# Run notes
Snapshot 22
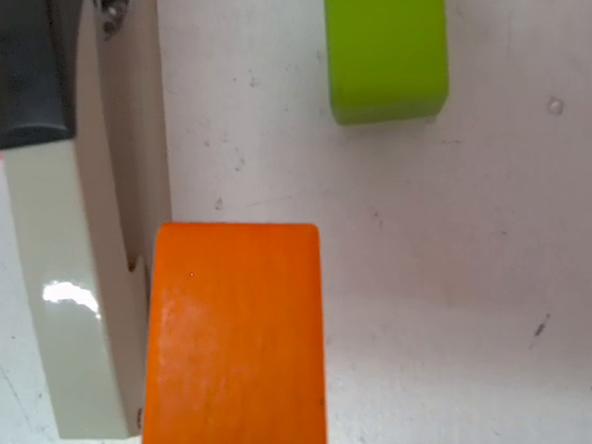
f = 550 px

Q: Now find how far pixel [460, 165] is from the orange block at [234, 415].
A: 11.3 centimeters.
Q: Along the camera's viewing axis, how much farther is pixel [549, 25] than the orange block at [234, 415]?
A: 8.1 centimeters.
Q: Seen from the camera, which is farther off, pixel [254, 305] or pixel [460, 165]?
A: Pixel [460, 165].
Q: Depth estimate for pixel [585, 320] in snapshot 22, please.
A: 16.8 centimeters.
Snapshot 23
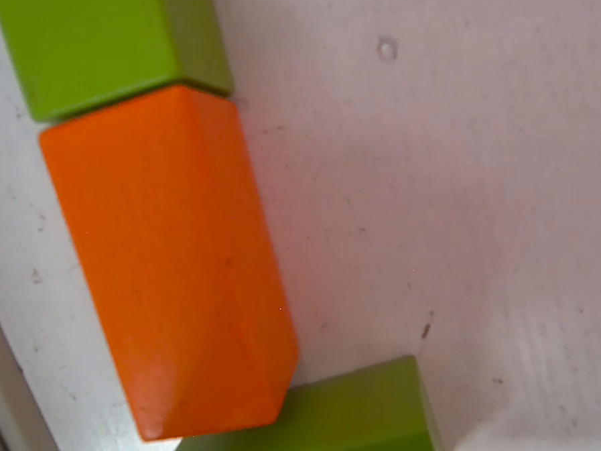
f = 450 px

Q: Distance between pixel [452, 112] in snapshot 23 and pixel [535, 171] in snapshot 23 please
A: 2.2 centimeters.
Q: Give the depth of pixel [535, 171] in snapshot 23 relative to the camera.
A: 9.8 centimeters.
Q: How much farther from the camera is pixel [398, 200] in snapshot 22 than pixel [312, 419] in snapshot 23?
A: 7.9 centimeters.
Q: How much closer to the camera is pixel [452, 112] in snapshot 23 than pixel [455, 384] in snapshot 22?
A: 7.5 centimeters.
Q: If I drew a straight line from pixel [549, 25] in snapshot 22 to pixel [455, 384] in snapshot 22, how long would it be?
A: 10.4 centimeters.
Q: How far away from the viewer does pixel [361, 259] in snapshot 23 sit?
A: 10.8 centimeters.
